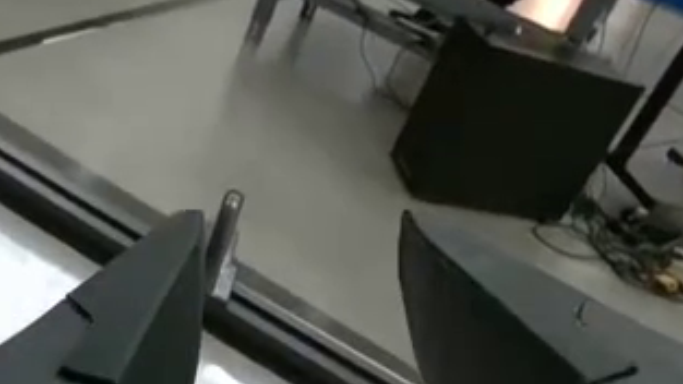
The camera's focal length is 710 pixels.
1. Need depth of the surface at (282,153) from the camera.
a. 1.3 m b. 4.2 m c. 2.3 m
c
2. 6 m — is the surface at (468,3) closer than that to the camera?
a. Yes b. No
a
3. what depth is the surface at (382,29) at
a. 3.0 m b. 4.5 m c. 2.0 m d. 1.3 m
a
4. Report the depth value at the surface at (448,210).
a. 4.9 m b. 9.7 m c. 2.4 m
c
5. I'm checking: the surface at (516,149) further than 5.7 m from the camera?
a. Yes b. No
b
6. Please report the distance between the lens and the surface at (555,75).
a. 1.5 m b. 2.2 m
b
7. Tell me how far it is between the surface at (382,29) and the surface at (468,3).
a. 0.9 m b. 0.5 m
b
